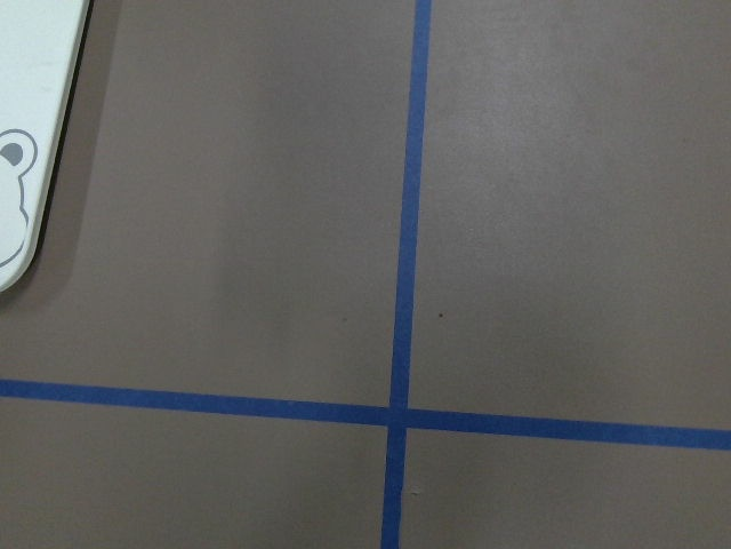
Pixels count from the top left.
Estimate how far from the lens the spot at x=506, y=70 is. 32.7 centimeters.
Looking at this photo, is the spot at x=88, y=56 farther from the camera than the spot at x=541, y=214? Yep.
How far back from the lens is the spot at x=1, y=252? 33.0 centimeters.
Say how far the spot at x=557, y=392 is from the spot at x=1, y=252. 34.4 centimeters.
